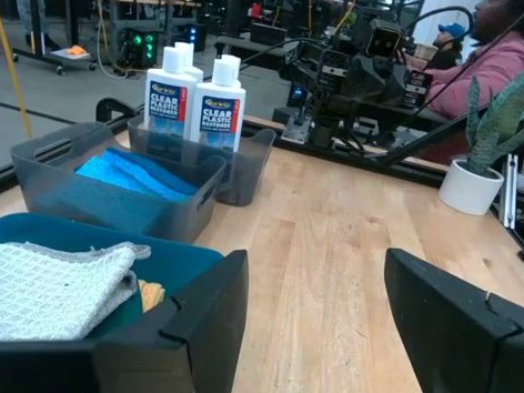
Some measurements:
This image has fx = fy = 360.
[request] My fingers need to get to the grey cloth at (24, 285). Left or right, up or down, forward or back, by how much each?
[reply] left 15.6 centimeters, down 6.0 centimeters, forward 7.5 centimeters
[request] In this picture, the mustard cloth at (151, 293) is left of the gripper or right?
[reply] left
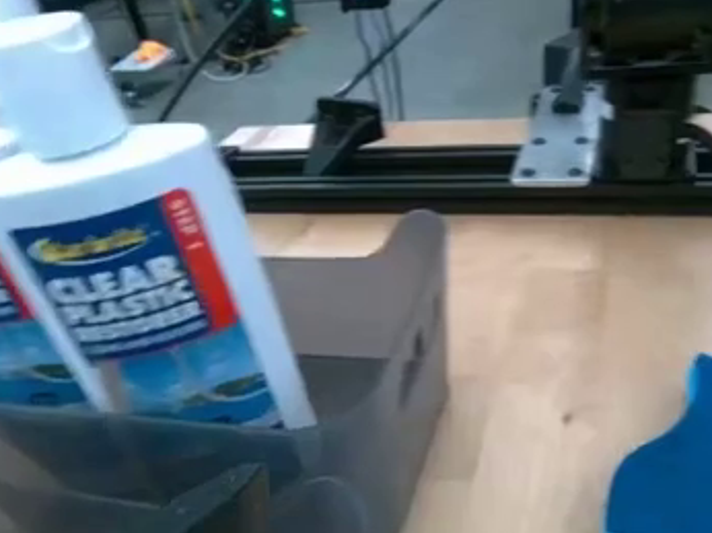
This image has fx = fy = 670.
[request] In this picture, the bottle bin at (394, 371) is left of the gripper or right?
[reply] left
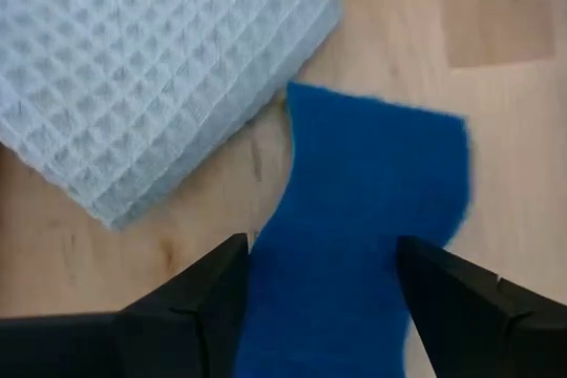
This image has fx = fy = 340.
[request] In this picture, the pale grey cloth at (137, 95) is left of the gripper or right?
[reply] left
